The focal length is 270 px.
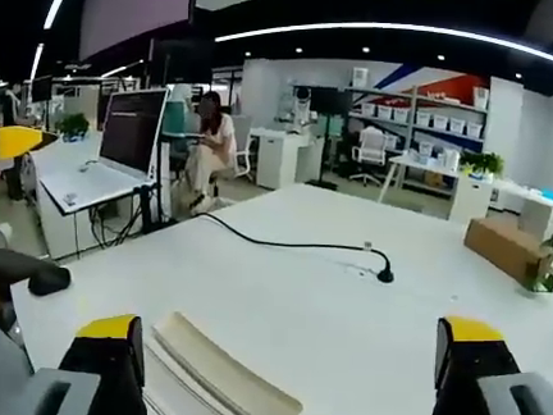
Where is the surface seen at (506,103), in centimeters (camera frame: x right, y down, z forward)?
(426.2, -191.7, 339.7)

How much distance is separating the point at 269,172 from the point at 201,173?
5.441 feet

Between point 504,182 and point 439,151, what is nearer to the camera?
point 504,182

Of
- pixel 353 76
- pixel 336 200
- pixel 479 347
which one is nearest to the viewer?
pixel 479 347

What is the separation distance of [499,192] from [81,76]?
27.936 feet

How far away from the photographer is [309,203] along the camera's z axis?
1007mm

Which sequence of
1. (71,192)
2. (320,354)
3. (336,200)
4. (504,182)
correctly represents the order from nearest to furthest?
(320,354) → (71,192) → (336,200) → (504,182)

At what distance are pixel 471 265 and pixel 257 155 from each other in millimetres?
3578

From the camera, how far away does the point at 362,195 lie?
4.050 m

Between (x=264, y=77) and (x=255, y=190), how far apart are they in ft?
12.945

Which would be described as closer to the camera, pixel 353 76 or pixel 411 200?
pixel 411 200

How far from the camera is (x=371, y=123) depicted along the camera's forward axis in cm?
527.5

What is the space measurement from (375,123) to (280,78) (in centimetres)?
276.0

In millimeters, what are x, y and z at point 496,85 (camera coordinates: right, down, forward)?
(4126, -2284, 3458)

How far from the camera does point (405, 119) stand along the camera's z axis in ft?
15.570

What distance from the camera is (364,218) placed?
35.81 inches

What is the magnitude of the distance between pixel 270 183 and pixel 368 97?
3.175 m

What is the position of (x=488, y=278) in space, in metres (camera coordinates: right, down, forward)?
(0.557, 0.193, 0.538)

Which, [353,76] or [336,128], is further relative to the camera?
[353,76]

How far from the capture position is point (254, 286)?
496 mm

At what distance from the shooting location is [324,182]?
4.560 meters

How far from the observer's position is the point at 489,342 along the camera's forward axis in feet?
0.220

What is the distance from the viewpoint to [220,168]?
2515mm
